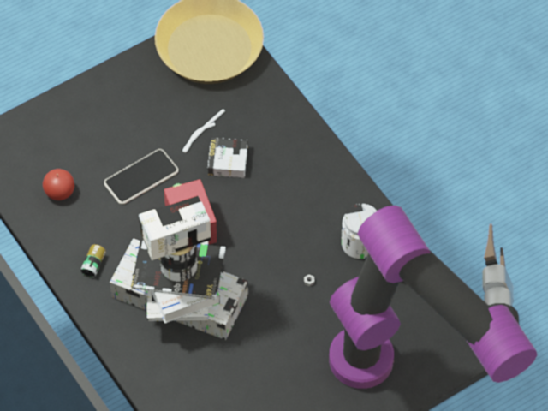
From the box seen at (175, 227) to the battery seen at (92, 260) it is 1 ft.
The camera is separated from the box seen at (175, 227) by 14 ft.
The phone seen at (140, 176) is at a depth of 16 ft.
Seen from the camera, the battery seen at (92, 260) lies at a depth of 15 ft.
